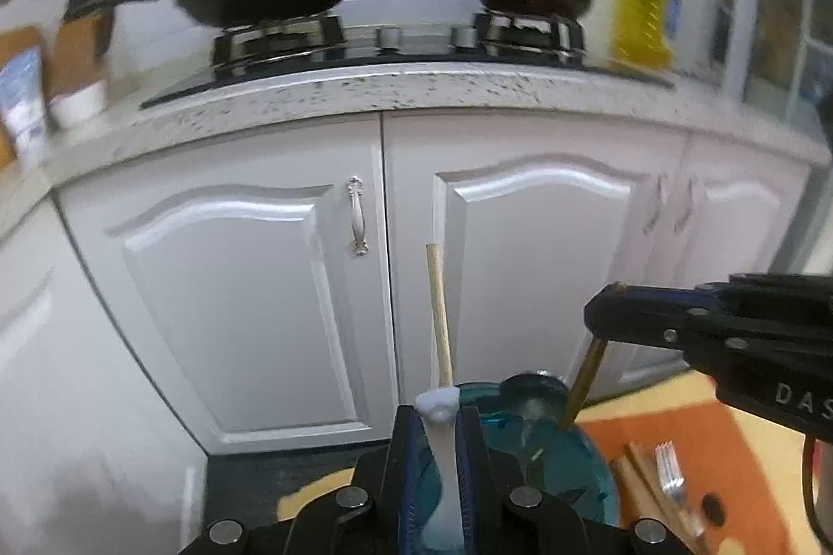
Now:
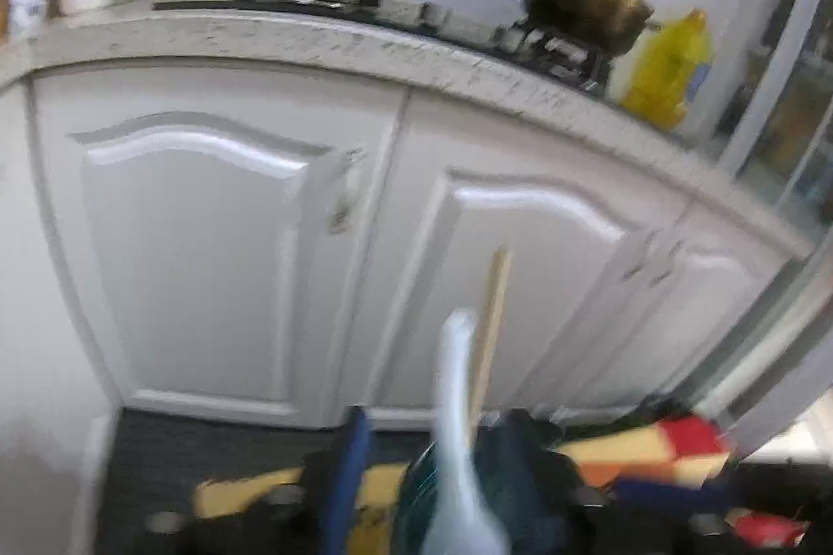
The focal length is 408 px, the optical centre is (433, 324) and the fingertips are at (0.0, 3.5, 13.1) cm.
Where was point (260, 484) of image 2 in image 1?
[321, 488]
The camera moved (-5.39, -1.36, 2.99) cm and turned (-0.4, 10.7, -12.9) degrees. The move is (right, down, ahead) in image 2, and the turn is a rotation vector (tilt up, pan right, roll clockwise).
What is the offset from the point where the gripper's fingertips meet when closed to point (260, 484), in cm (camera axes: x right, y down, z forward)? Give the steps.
Same point in image 1: (321, 488)
Lens distortion: too large to triangulate
Estimated depth ≈ 26.5 cm
Right of the camera ≈ -12.8 cm
Down from the camera ≈ 11.8 cm
Offset = (right, down, depth) - fingertips = (-12.8, 11.8, 26.5) - (0.0, 3.5, 13.1) = (-12.8, 8.3, 13.4) cm
Between the fingers? no
